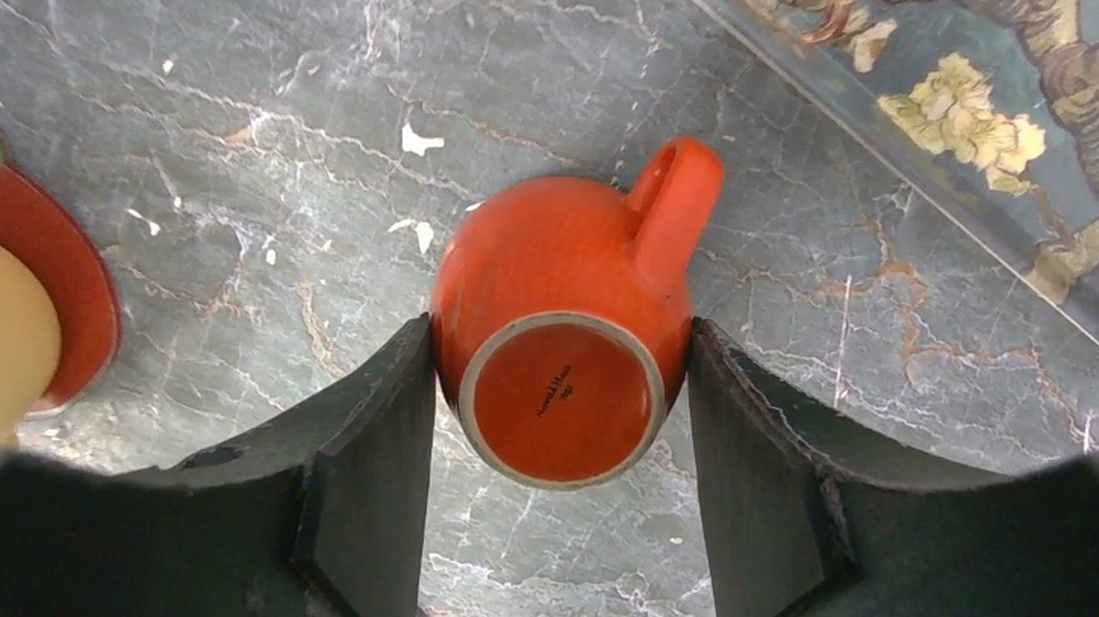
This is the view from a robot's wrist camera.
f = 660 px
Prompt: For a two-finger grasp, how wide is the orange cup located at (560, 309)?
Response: Approx. 5.3 centimetres.

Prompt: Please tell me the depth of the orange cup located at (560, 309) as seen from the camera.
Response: Approx. 11.6 centimetres.

